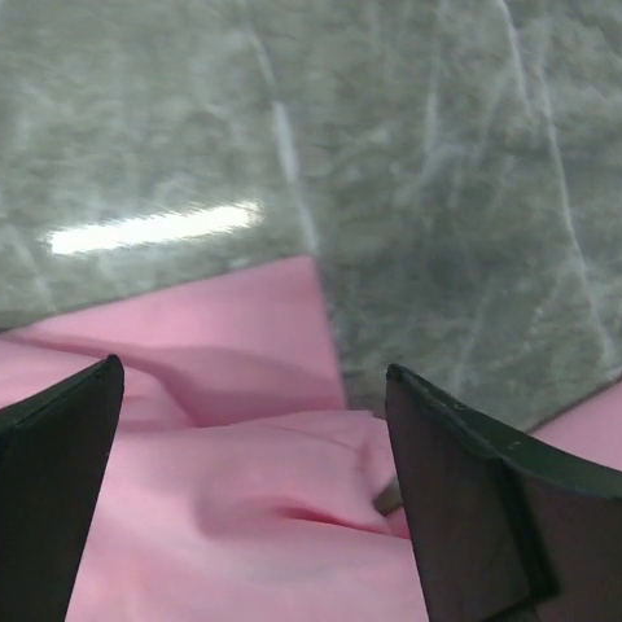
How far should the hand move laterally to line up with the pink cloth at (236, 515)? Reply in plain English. For the fingers to line up with the pink cloth at (236, 515), the hand should shift 9 mm left.
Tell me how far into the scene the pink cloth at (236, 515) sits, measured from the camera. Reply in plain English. Along the camera's viewing axis, the pink cloth at (236, 515) is 206 mm out.
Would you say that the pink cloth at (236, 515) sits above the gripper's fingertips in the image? No.
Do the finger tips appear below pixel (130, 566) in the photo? No.
